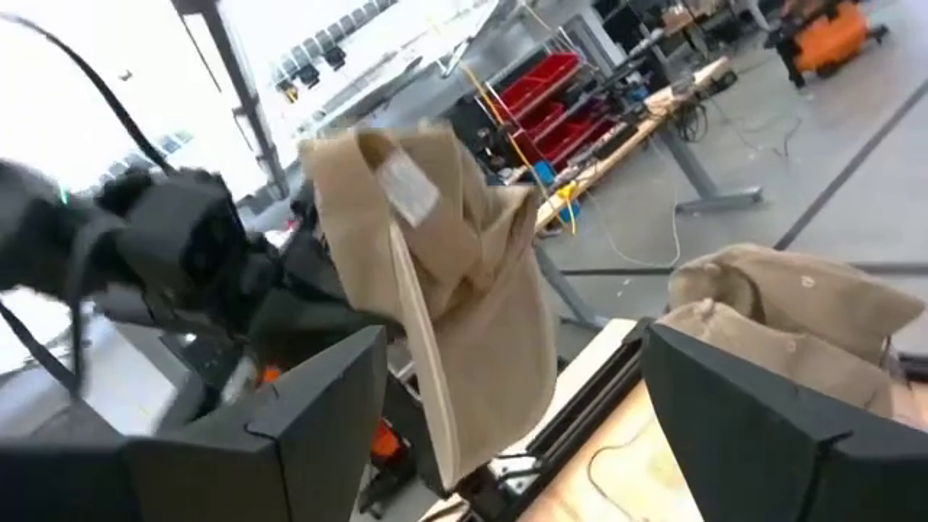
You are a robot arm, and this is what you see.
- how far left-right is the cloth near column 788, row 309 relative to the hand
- 23.8 cm to the right.
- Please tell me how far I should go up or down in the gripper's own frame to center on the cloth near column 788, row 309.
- 10.3 cm down.
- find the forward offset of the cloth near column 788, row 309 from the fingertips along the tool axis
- 22.7 cm.
